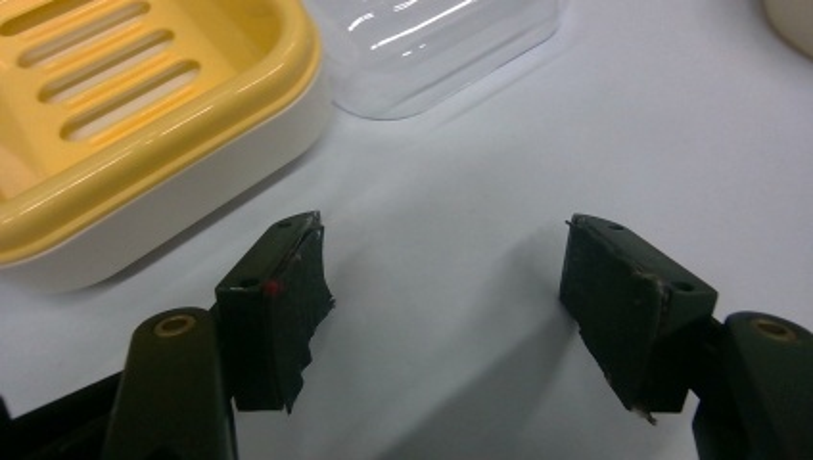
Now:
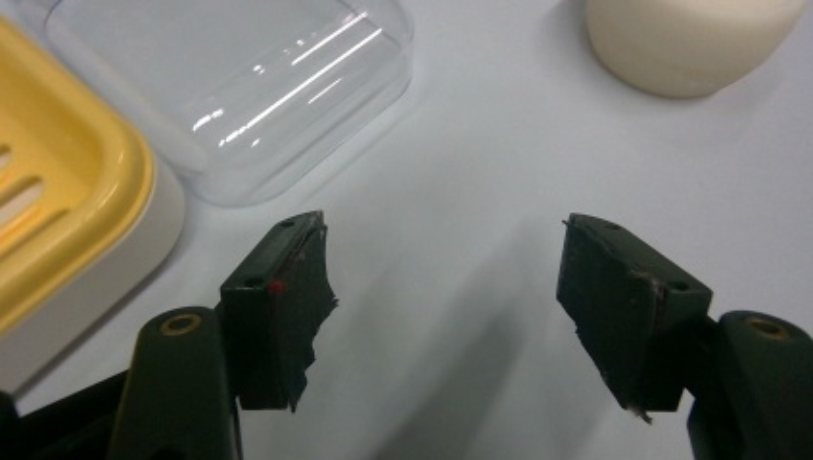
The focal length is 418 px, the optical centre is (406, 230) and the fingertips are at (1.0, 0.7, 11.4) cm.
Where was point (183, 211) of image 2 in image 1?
[328, 108]
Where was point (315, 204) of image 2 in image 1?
[439, 135]
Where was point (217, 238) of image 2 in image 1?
[352, 145]
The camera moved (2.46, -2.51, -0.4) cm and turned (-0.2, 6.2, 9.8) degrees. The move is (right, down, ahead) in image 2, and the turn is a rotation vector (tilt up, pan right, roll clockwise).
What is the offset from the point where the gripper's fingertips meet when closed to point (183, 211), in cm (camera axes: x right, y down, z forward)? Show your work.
Same point in image 1: (328, 108)
Lens distortion: small
With the camera's turn undone = (328, 108) rotated by (0.2, -6.2, -9.8) degrees = (260, 122)
Shift in y = 122 − 211 = -89 px
Pixels from centre = 122 − 230 = -108 px
Depth = (focal length × move down − pixels from centre × move ahead) / shift = (418 × (-2.51) − (-108) × (-0.4)) / (-89) = (-1049.18 − 43.2) / (-89) = -1092.38 / (-89) = 12.3 cm
Right of the camera = (x − centre x) × depth / focal length = (183 − 406) × 12.3 / 418 = -6.6 cm
Down from the camera = (y − centre y) × depth / focal length = (211 − 230) × 12.3 / 418 = -0.6 cm
From the fingertips = (right, down, depth) − fingertips = (-6.6, -0.6, 12.3) − (1.0, 0.7, 11.4) = (-7.6, -1.3, 0.9) cm
Would the fingertips close on that exact spot? no
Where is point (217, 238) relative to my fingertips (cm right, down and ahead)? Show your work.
Same point in image 1: (352, 145)
Lens distortion: small
With the camera's turn undone = (352, 145) rotated by (0.2, -6.2, -9.8) degrees = (291, 156)
Shift in y = 156 − 238 = -82 px
Pixels from centre = 156 − 230 = -74 px
Depth = (focal length × move down − pixels from centre × move ahead) / shift = (418 × (-2.51) − (-74) × (-0.4)) / (-82) = (-1049.18 − 29.6) / (-82) = -1078.78 / (-82) = 13.2 cm
Right of the camera = (x − centre x) × depth / focal length = (217 − 406) × 13.2 / 418 = -6.0 cm
Down from the camera = (y − centre y) × depth / focal length = (238 − 230) × 13.2 / 418 = 0.3 cm
From the fingertips = (right, down, depth) − fingertips = (-6.0, 0.3, 13.2) − (1.0, 0.7, 11.4) = (-7.0, -0.4, 1.8) cm
Would the fingertips close on that exact spot? no
